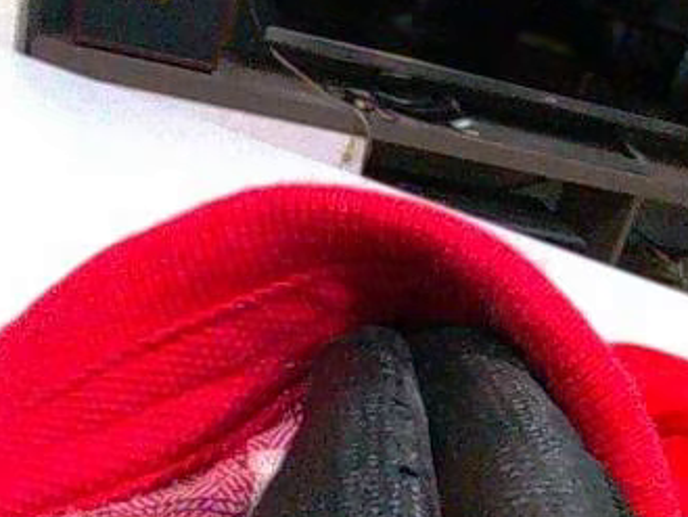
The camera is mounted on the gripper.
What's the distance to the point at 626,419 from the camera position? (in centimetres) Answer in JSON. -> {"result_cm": 8.3}
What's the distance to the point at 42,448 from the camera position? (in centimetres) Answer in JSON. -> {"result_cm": 9.8}
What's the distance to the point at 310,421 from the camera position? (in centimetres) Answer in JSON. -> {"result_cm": 7.7}
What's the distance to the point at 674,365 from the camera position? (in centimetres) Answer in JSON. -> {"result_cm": 36.4}
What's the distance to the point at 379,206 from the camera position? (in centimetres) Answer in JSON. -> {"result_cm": 9.2}
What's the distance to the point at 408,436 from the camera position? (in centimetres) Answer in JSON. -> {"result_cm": 7.0}
